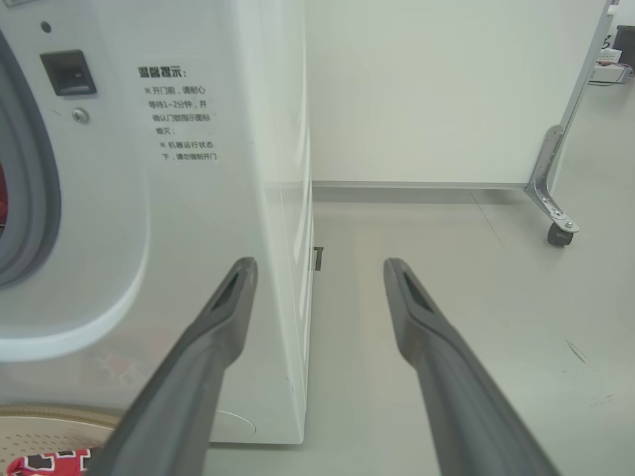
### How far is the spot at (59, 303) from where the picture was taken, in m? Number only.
0.282

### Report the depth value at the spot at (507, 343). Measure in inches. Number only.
23.2

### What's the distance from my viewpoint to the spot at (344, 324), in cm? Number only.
63.7

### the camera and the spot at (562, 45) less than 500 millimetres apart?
No

